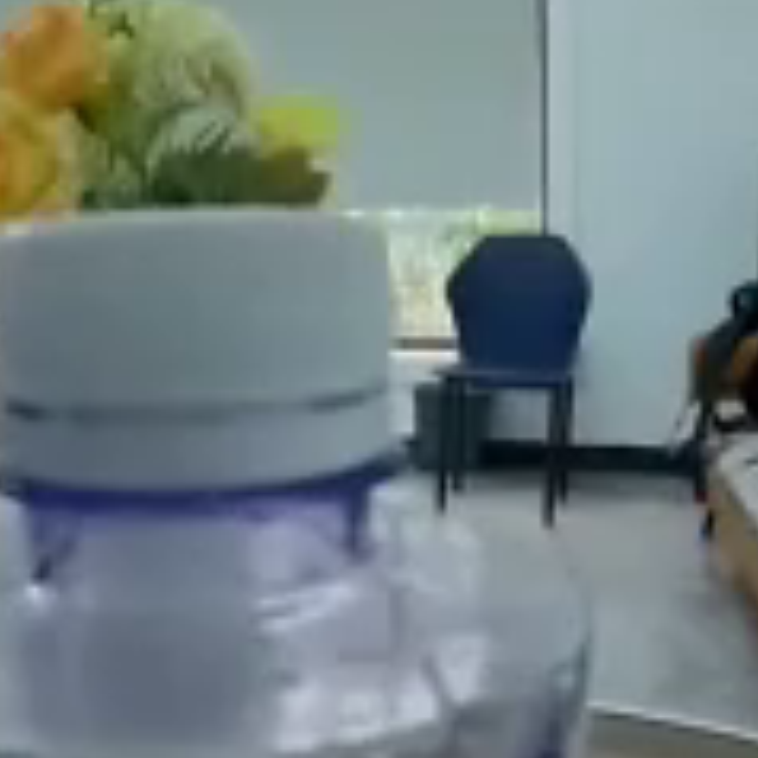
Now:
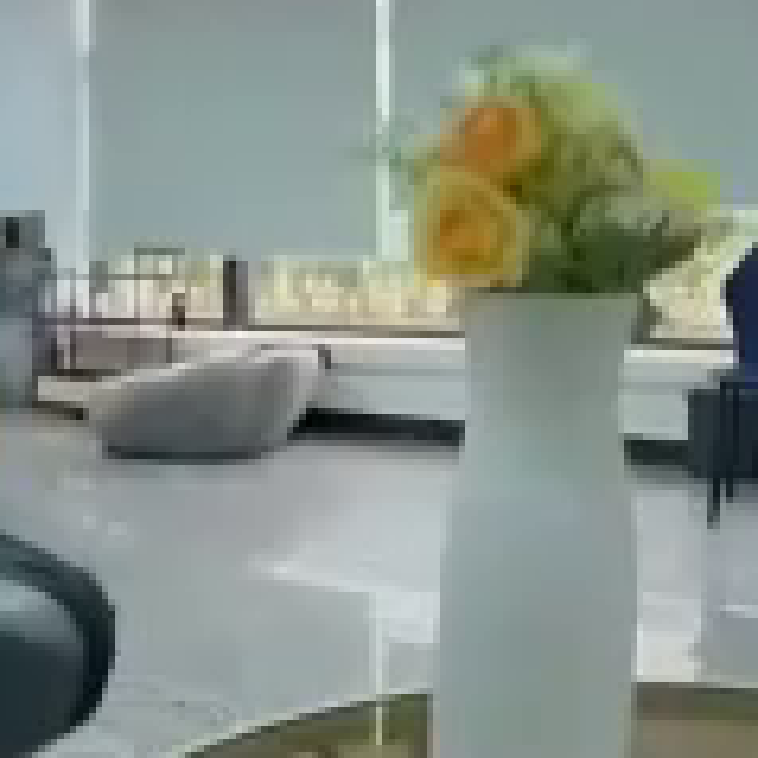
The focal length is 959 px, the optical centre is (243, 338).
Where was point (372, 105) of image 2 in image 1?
hidden
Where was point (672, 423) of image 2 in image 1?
[402, 419]
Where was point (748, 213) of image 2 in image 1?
[470, 215]
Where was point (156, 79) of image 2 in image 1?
out of view
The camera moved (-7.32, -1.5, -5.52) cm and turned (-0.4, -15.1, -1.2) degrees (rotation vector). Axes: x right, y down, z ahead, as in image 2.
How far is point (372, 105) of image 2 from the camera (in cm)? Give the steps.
In image 1: hidden, so can't triangulate
Depth: about 410.9 cm
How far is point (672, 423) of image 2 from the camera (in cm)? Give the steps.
In image 1: (402, 419)
Lens distortion: too large to triangulate
Depth: about 345.4 cm
